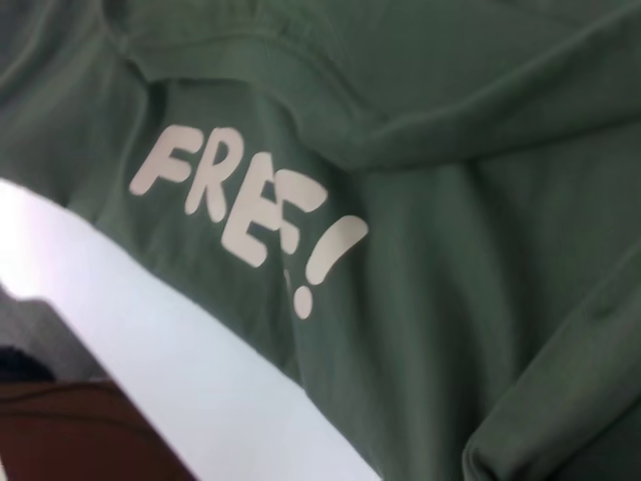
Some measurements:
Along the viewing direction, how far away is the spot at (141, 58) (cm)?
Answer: 38.0 centimeters
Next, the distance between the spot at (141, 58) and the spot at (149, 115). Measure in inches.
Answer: 1.6 inches
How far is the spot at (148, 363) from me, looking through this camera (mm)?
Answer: 349 millimeters
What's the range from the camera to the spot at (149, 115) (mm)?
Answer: 369 millimeters
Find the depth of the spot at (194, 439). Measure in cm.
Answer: 31.6 centimeters
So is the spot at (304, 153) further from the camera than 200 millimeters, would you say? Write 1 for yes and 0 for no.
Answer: 1
